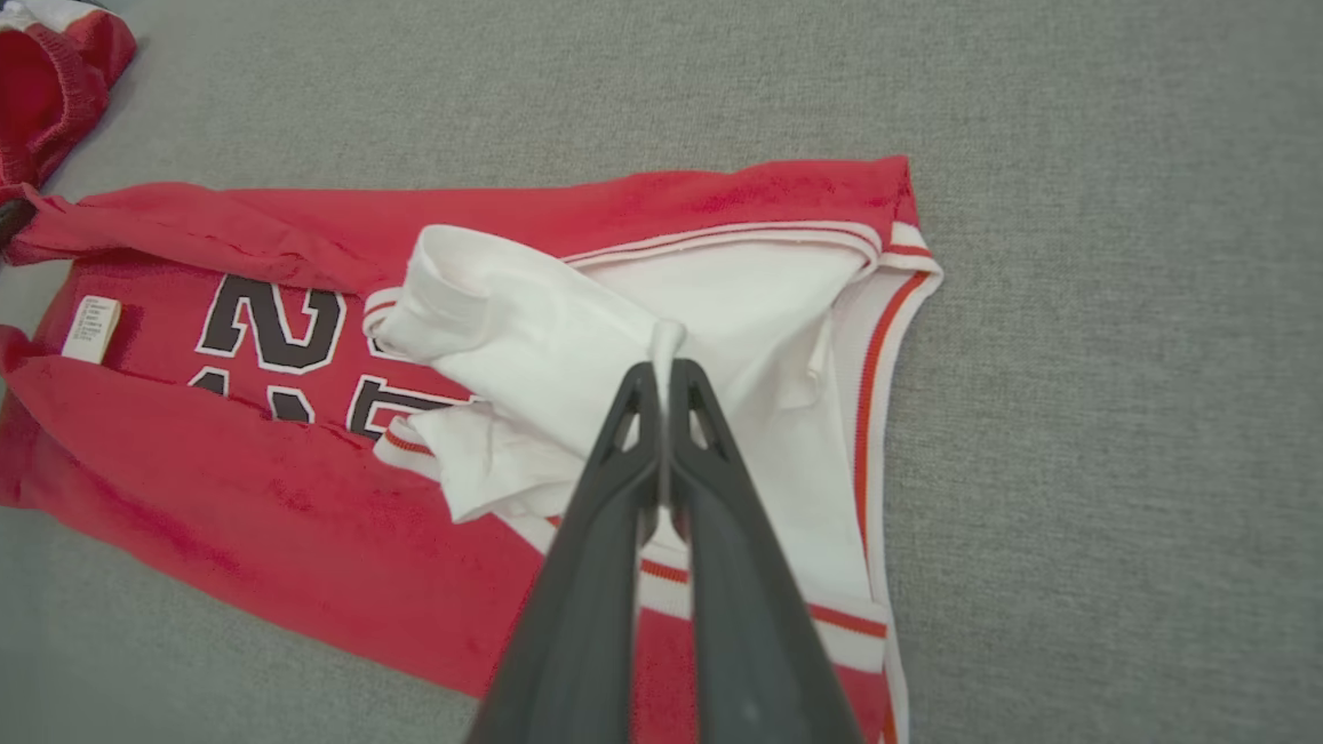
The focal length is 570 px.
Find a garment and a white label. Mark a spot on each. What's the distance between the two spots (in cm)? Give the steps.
Garment: pixel (199, 448), depth ~ 22.7 cm
White label: pixel (97, 313), depth ~ 26.9 cm
Difference across the image ~ 10.4 cm
Depth difference = 26.9 - 22.7 = 4.2 cm
Total distance = sqrt(difference across the image**2 + depth difference**2) = sqrt(10.4**2 + 4.2**2) = 11.2 cm
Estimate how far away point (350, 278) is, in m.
0.230
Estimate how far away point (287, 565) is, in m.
0.206
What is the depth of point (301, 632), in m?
0.204
